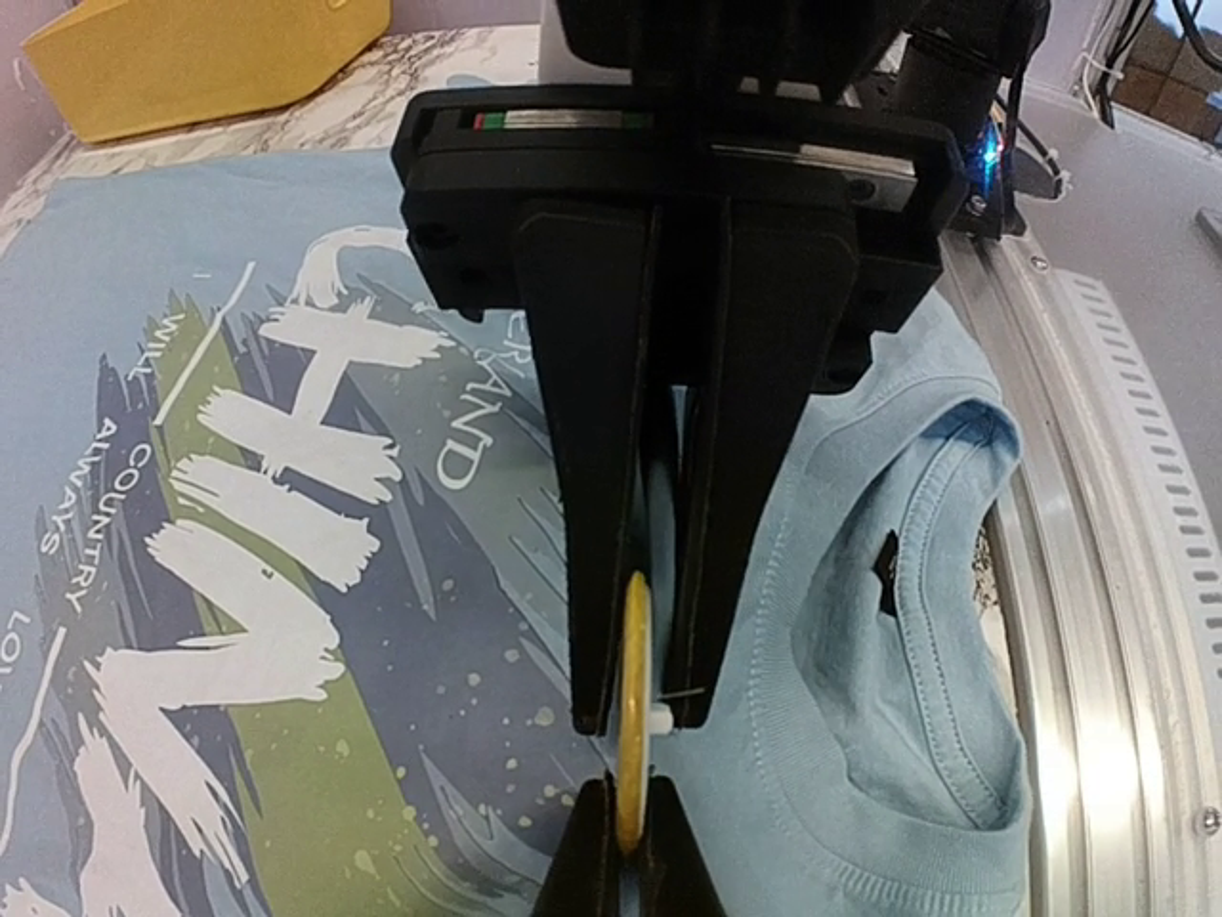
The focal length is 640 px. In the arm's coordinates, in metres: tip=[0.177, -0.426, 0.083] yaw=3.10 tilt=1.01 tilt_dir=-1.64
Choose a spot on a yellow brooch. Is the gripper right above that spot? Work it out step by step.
Yellow brooch: pixel (631, 784)
Going straight down, the gripper lands at: (622, 822)
Error right in the picture ≈ 0.000 m
Error up in the picture ≈ 0.002 m
Picture right, in the arm's axes = (cos(yaw), sin(yaw)) = (cos(3.10), sin(3.10)) = (-0.999, 0.042)
Picture up, in the arm's axes = (-sin(yaw), cos(yaw)) = (-0.042, -0.999)
Move = error right × picture right + error up × picture up = 0.000 × (-0.999, 0.042) + 0.002 × (-0.042, -0.999) = (0.000, -0.002) m
Goal = tip + move = (0.177, -0.426) + (0.000, -0.002) = (0.177, -0.428) m
Distance to move = √(0.000² + (-0.002)²) = 0.002 m
Lined up (within 0.02 m)? 0.002 < 0.02, so yes
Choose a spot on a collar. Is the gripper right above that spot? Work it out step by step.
Collar: pixel (764, 803)
Going straight down, the gripper lands at: (622, 822)
Error right in the picture ≈ 0.038 m
Error up in the picture ≈ 0.003 m
Picture right, in the arm's axes = (cos(yaw), sin(yaw)) = (cos(3.10), sin(3.10)) = (-0.999, 0.042)
Picture up, in the arm's axes = (-sin(yaw), cos(yaw)) = (-0.042, -0.999)
Move = error right × picture right + error up × picture up = 0.038 × (-0.999, 0.042) + 0.003 × (-0.042, -0.999) = (-0.038, -0.001) m
Goal = tip + move = (0.177, -0.426) + (-0.038, -0.001) = (0.139, -0.427) m
Distance to move = √((-0.038)² + (-0.001)²) = 0.038 m
Lined up (within 0.02 m)? 0.038 ≥ 0.02, so no
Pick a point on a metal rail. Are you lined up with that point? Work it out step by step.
Metal rail: pixel (1089, 574)
Going straight down, the gripper lands at: (622, 822)
Error right in the picture ≈ 0.172 m
Error up in the picture ≈ 0.065 m
Picture right, in the arm's axes = (cos(yaw), sin(yaw)) = (cos(3.10), sin(3.10)) = (-0.999, 0.042)
Picture up, in the arm's axes = (-sin(yaw), cos(yaw)) = (-0.042, -0.999)
Move = error right × picture right + error up × picture up = 0.172 × (-0.999, 0.042) + 0.065 × (-0.042, -0.999) = (-0.175, -0.058) m
Goal = tip + move = (0.177, -0.426) + (-0.175, -0.058) = (0.002, -0.484) m
Distance to move = √((-0.175)² + (-0.058)²) = 0.184 m
Lined up (within 0.02 m)? 0.184 ≥ 0.02, so no
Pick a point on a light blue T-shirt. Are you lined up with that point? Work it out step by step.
Light blue T-shirt: pixel (230, 631)
Going straight down, the gripper lands at: (622, 822)
Error right in the picture ≈ -0.124 m
Error up in the picture ≈ 0.048 m
Picture right, in the arm's axes = (cos(yaw), sin(yaw)) = (cos(3.10), sin(3.10)) = (-0.999, 0.042)
Picture up, in the arm's axes = (-sin(yaw), cos(yaw)) = (-0.042, -0.999)
Move = error right × picture right + error up × picture up = -0.124 × (-0.999, 0.042) + 0.048 × (-0.042, -0.999) = (0.122, -0.053) m
Goal = tip + move = (0.177, -0.426) + (0.122, -0.053) = (0.299, -0.479) m
Distance to move = √(0.122² + (-0.053)²) = 0.133 m
Lined up (within 0.02 m)? 0.133 ≥ 0.02, so no
